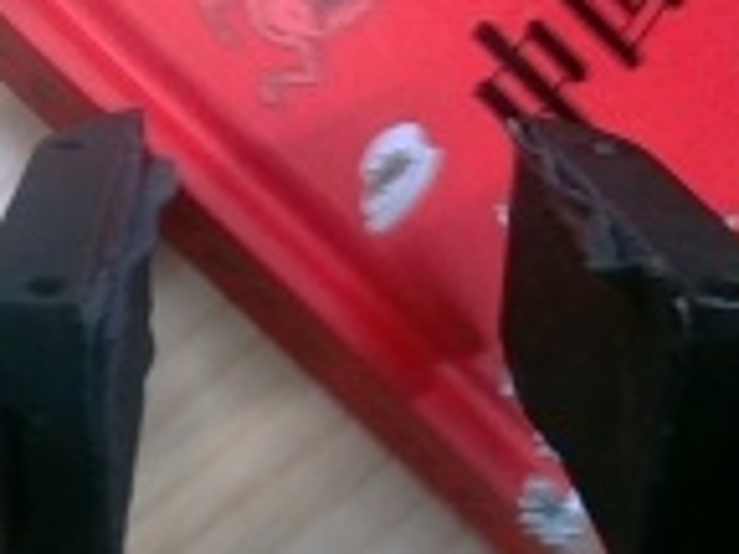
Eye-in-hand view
What's the distance to pixel (243, 536) from the camera position? Use cm. Digits only. 11.1
What's the distance to pixel (43, 279) from the camera position? Use cm. Digits only. 6.9
What's the distance to pixel (202, 443) from the camera position? Use cm. Digits only. 11.1
What's the distance to pixel (166, 28) from the camera position? Use cm. Digits only. 9.9
What's the distance to pixel (464, 346) from the camera position? Use cm. Digits only. 10.7
What's the distance to pixel (377, 125) from the camera position? Use cm. Digits only. 10.6
If you stretched a string from pixel (464, 346) straight to pixel (166, 28), how long would it be? Use cm. Digits only. 4.0
How distant is pixel (202, 443) from pixel (43, 279)? Use cm. Digits only. 4.5
